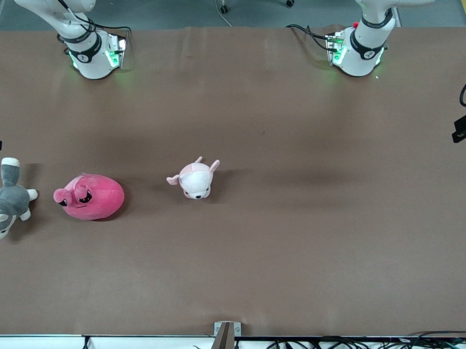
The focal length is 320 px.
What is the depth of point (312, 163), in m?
1.147
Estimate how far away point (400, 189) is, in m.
1.109
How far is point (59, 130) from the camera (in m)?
1.211
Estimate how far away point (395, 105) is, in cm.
122.9
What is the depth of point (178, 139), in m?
1.190
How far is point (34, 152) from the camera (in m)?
1.178
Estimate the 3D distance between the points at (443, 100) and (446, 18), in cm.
173.8
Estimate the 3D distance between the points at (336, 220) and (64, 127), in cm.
104.9
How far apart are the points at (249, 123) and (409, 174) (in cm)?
59.5
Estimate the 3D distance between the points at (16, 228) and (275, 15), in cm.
224.9
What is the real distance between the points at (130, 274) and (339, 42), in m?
1.180
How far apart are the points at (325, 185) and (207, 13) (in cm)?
191.8
